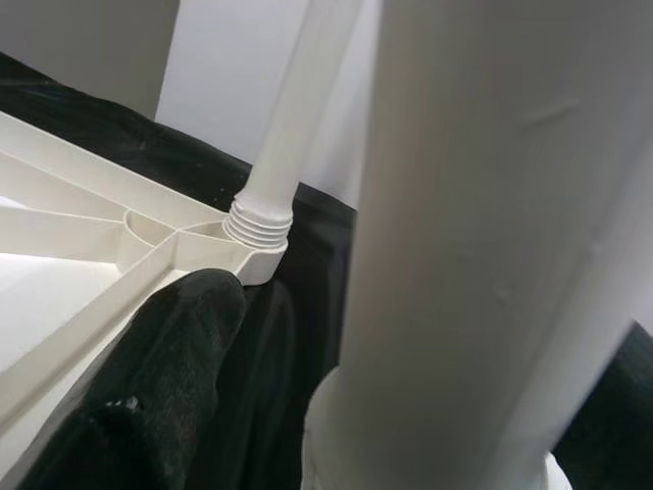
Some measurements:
Looking through the camera, the point at (329, 453) is about 3 inches away.
Straight-line distance, the point at (1, 284) to the point at (159, 278): 4 inches.
The straight-line distance between the point at (97, 274) and the point at (269, 166) is 6 inches.
The segment joining the point at (329, 453) and the point at (287, 98) has a length of 12 inches.
The nearer to the camera, of the point at (1, 284) and the point at (287, 98), is the point at (1, 284).
Seen from the camera, the point at (159, 278) lies at a depth of 13 inches.
The range from the camera to the point at (261, 193) is 14 inches.
The estimated depth of the point at (269, 166) from the camera is 14 inches.
